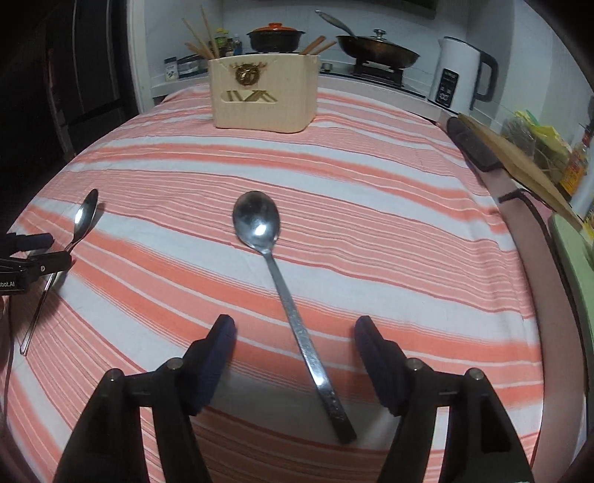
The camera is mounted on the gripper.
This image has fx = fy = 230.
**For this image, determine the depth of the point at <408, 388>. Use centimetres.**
6.3 centimetres

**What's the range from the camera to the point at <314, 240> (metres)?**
0.171 metres

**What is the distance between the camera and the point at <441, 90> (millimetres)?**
399 millimetres

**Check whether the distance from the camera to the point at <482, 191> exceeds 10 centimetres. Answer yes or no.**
yes

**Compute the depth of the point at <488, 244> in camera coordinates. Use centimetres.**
16.9 centimetres

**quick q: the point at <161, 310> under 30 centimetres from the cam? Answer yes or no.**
yes

